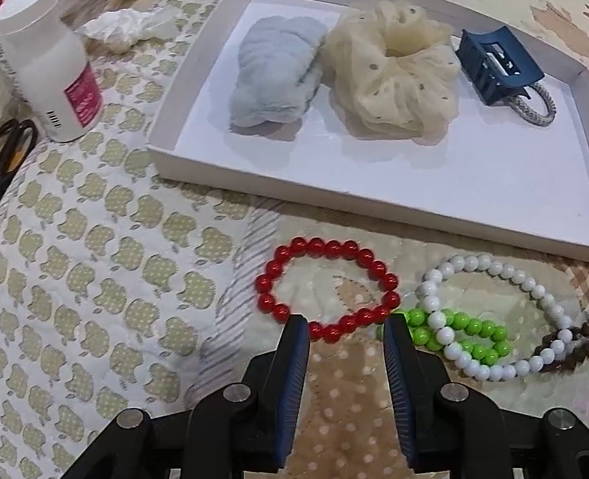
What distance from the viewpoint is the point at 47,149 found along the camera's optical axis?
7.85 inches

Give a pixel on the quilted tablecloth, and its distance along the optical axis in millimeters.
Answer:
[114, 250], 185 millimeters

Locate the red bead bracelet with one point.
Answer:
[326,288]

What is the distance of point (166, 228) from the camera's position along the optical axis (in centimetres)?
19.1

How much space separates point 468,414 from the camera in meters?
0.06

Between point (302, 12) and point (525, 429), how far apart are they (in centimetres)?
31.0

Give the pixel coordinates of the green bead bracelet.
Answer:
(460,325)

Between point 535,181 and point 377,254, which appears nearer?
point 377,254

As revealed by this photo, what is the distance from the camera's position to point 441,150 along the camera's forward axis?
21.5cm

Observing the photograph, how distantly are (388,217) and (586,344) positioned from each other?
0.532 feet

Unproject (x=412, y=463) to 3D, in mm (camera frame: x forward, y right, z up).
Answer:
(64, 24, -49)

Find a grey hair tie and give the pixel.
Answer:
(535, 108)

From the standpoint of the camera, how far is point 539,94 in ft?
0.81

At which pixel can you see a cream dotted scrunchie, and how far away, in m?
(394, 75), 0.196 m

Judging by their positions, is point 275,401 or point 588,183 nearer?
point 275,401

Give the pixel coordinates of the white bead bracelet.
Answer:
(487, 314)

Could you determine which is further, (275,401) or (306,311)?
(306,311)

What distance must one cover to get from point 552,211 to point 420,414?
215mm

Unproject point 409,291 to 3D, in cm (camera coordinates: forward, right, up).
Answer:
(18.6, 6.2, -2.9)

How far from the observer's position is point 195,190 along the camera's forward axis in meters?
0.20

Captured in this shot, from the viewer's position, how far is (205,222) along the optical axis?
194 mm

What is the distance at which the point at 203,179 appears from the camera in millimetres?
189

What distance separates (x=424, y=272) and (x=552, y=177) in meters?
0.14
